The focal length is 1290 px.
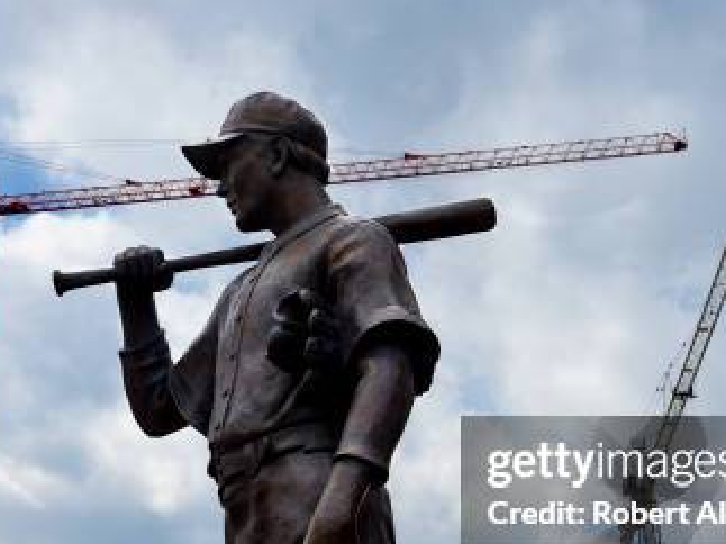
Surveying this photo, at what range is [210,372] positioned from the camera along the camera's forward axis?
5.95 m

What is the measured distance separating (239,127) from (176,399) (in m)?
1.29

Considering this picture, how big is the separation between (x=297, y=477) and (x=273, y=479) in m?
0.11

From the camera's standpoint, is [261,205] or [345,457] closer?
[345,457]

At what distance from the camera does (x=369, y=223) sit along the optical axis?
5.58 meters

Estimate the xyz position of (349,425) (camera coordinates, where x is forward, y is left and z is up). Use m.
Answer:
(4.76, 0.05, -0.57)

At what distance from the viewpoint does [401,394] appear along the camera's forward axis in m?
4.89

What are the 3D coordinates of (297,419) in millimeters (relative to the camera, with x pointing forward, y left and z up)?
(5100, 258, -582)

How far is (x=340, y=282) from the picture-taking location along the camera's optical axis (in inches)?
211

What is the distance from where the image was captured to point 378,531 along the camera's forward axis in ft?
16.2

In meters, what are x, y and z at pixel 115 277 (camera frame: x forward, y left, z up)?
(6.20, 1.19, -0.03)

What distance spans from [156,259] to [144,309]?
0.24m

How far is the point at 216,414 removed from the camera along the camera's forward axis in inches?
213

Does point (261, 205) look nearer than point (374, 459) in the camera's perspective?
No

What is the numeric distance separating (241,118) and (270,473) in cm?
180

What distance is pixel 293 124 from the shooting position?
5972mm

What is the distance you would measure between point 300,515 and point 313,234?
1.38 metres

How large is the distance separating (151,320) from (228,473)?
4.17 feet

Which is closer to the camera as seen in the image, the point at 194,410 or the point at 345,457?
the point at 345,457

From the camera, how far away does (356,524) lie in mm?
4540

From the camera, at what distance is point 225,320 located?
5829 millimetres
